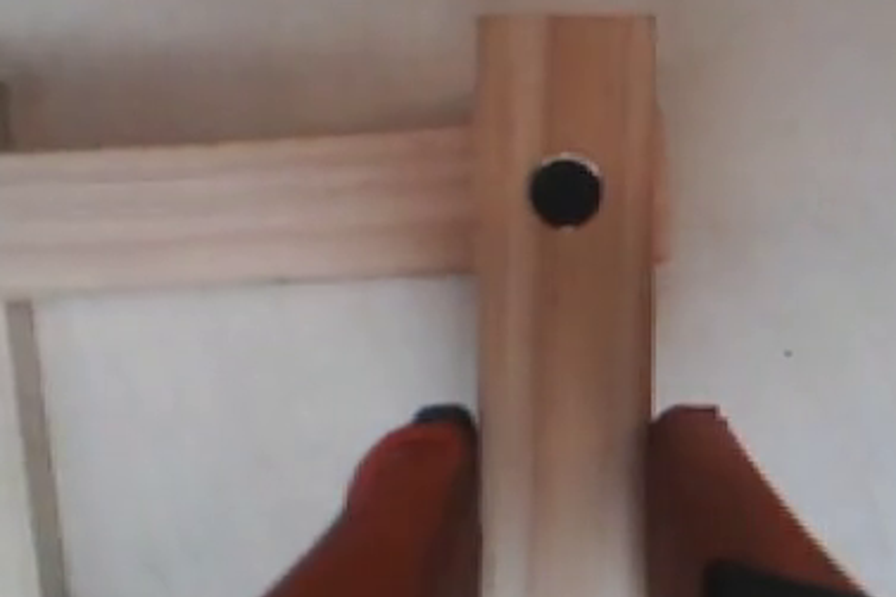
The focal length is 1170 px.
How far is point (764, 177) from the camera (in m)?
0.136
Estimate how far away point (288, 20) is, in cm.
13.9
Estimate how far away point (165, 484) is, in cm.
14.5
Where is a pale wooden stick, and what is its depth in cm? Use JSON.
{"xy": [564, 84], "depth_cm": 10.3}
